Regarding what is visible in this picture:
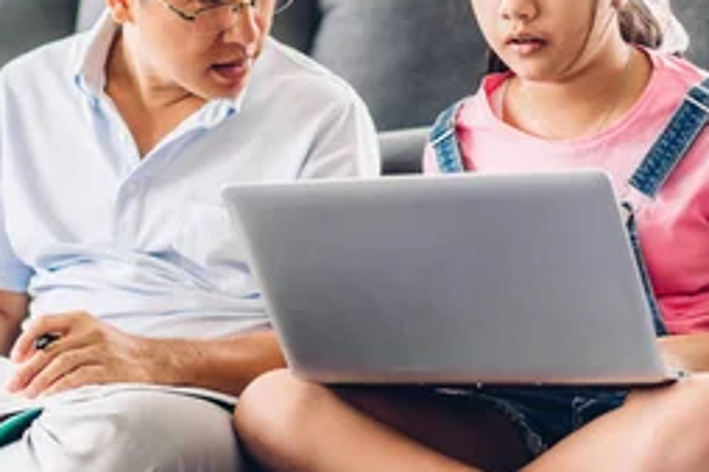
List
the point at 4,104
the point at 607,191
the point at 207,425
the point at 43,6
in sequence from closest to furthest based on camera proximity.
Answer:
the point at 607,191 → the point at 207,425 → the point at 4,104 → the point at 43,6

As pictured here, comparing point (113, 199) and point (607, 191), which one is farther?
point (113, 199)

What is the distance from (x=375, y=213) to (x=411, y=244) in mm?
38

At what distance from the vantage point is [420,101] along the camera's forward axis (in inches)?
106

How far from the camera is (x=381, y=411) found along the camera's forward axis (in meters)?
1.75

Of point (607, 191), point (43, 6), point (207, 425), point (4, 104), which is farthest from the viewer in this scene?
point (43, 6)

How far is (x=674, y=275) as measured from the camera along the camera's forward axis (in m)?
1.82

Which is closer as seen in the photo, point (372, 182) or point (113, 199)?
point (372, 182)

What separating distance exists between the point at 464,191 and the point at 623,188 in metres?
0.40

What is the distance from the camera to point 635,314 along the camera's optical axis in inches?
59.2

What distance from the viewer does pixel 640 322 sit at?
1509mm

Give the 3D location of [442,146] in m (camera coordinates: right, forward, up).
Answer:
(0.09, 1.98, 0.09)

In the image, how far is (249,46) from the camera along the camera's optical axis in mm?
1862

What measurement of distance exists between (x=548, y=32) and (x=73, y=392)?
1.86 ft

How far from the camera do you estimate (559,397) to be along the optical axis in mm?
1766

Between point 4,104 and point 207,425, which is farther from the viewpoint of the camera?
point 4,104

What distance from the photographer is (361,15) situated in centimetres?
279

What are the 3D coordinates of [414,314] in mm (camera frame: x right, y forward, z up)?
(49, 1587, -64)

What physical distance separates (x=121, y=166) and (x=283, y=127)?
17cm

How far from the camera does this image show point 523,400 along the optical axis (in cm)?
180

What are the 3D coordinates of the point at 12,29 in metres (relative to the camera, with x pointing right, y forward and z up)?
(-0.56, 3.08, 0.34)

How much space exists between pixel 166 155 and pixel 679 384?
58cm

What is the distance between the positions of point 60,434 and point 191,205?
1.09ft
